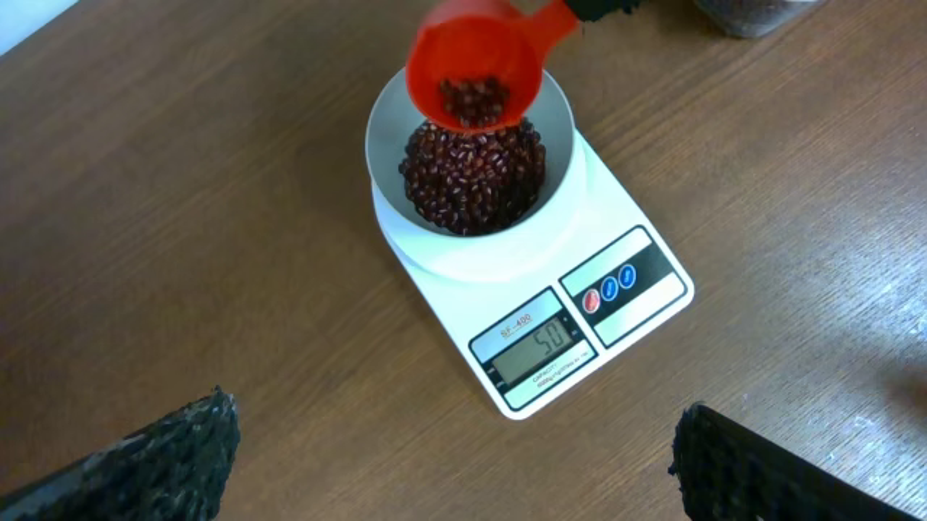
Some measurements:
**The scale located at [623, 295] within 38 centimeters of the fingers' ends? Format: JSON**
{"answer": true}

